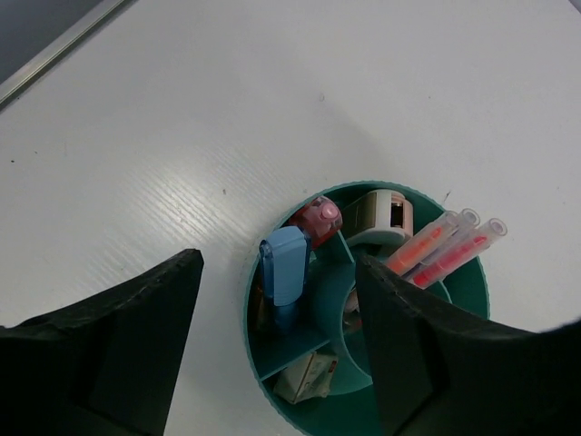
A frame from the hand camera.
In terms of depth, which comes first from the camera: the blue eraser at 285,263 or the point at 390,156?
The blue eraser at 285,263.
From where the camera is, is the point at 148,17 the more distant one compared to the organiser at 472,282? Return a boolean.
True
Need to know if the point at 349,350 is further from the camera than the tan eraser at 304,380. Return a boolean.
False
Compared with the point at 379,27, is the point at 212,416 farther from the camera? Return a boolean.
False
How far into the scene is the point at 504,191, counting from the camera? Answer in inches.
Approximately 13.3 inches.
